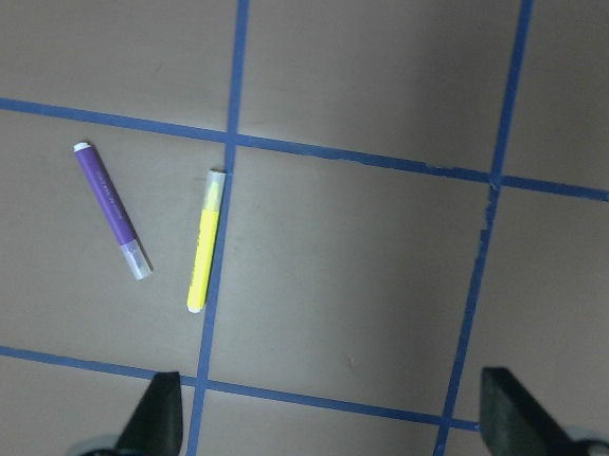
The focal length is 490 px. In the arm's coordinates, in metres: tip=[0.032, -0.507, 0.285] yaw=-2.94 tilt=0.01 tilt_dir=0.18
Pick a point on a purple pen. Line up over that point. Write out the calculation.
Purple pen: at (86, 153)
Going straight down, the gripper lands at: (310, 230)
Offset right in the image ≈ -0.198 m
Offset up in the image ≈ 0.075 m
Image right, in the arm's axes = (cos(yaw), sin(yaw)) = (cos(-2.94), sin(-2.94)) = (-0.980, -0.200)
Image up, in the arm's axes = (-sin(yaw), cos(yaw)) = (0.200, -0.980)
Move = offset right × image right + offset up × image up = -0.198 × (-0.980, -0.200) + 0.075 × (0.200, -0.980) = (0.209, -0.034) m
New position = tip + move = (0.032, -0.507) + (0.209, -0.034) = (0.241, -0.541) m
Distance to move = √(0.209² + (-0.034)²) = 0.212 m
Lined up to begin with (within 0.02 m)? 0.212 ≥ 0.02, so no
